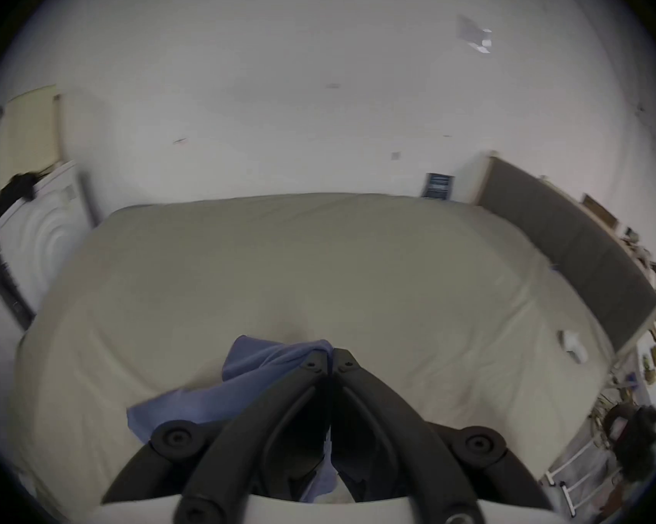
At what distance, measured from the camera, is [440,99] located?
738mm

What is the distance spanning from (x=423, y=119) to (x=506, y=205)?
59.7 cm

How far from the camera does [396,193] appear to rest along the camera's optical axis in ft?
3.385

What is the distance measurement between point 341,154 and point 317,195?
8.33 inches

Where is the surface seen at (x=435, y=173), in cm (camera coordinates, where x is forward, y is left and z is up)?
(99.1, -56.2, 46.6)

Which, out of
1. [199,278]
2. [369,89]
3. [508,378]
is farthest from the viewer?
[369,89]

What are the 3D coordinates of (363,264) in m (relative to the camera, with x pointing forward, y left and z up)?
(0.560, -0.093, -0.007)

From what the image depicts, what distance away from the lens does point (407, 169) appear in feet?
3.147

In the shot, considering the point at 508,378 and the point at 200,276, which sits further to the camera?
the point at 200,276

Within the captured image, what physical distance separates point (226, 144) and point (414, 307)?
904mm

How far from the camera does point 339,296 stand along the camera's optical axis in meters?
0.470

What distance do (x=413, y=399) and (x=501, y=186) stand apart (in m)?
1.133

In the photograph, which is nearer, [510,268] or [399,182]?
[510,268]

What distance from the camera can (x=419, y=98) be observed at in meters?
0.736

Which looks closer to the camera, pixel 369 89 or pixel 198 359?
pixel 198 359

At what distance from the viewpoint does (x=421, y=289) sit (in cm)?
50.5

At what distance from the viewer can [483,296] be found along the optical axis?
0.493 m

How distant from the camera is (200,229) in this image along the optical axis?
2.096 feet

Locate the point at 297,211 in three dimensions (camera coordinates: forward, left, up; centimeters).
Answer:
(76.8, 11.0, 18.3)

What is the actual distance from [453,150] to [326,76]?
725mm

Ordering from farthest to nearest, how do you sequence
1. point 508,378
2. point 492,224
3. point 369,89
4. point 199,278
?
1. point 492,224
2. point 369,89
3. point 199,278
4. point 508,378

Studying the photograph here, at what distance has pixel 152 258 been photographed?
502mm

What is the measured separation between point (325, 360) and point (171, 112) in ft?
3.465
